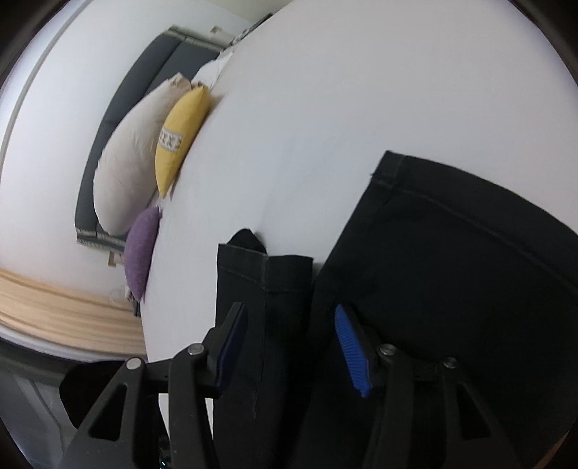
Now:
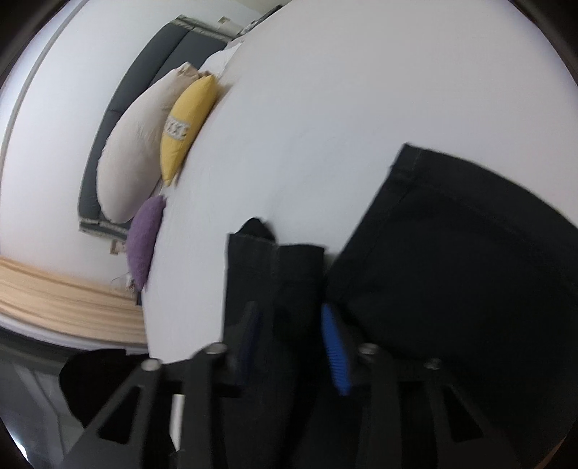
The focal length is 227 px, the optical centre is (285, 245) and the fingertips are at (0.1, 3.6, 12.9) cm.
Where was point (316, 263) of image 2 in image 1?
[304, 272]
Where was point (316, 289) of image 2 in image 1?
[303, 299]
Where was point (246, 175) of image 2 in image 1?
[238, 186]
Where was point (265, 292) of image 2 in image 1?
[255, 301]
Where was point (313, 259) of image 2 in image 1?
[301, 268]
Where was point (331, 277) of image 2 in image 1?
[318, 285]
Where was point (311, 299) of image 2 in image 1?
[299, 308]
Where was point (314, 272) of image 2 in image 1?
[302, 282]
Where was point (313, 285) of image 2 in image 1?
[301, 294]
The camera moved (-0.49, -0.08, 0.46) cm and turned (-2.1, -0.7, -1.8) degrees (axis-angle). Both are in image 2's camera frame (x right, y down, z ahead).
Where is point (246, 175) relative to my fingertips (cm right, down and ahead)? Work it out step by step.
In image 1: (238, 186)
Lens distortion: small
With the camera's turn undone = (238, 186) rotated by (2.1, 0.7, 1.8) degrees = (242, 176)
Shift in x = 242 - 246 = -4 px, too small to triangulate
Depth by eye: about 27.3 cm
Right of the camera: about -4.9 cm
Down from the camera: about -8.9 cm
Offset = (right, down, depth) - fingertips = (-4.9, -8.9, 27.3) - (0.1, 3.6, 12.9) = (-5.0, -12.5, 14.4) cm
Would the fingertips close on that exact spot? no
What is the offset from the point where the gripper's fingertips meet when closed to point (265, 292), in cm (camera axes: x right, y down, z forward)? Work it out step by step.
In image 1: (255, 301)
Lens distortion: small
With the camera's turn undone = (255, 301) rotated by (2.1, 0.7, 1.8) degrees = (256, 291)
Shift in x = 256 - 265 = -9 px, too small to triangulate
Depth by eye: about 14.8 cm
Right of the camera = (x - centre x) * depth / focal length = (265 - 285) * 14.8 / 227 = -1.3 cm
Down from the camera = (y - centre y) * depth / focal length = (292 - 245) * 14.8 / 227 = 3.1 cm
Offset = (right, down, depth) - fingertips = (-1.3, 3.1, 14.8) - (0.1, 3.6, 12.9) = (-1.4, -0.5, 1.9) cm
Would the fingertips close on that exact spot? no
